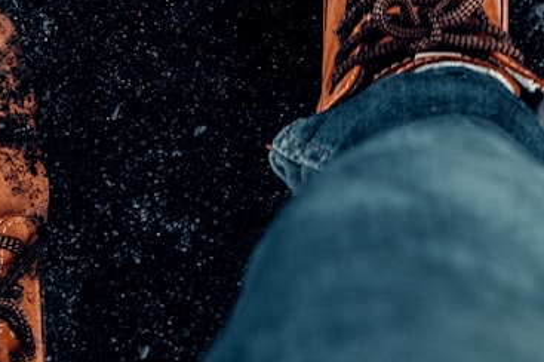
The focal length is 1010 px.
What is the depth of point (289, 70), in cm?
56.5
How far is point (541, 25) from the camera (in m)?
0.56
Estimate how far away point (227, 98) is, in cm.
56.2
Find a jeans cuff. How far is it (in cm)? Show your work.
Location: (406, 109)
Opposite edges: (273, 141), (522, 103)
Size in pixels = sqrt((522 - 273)^2 + (141 - 103)^2) = 252 px
True size: about 11.5 cm
Distance = focal length * true size / size in pixels = 1010 * 11.5 / 252 = 46.1 cm
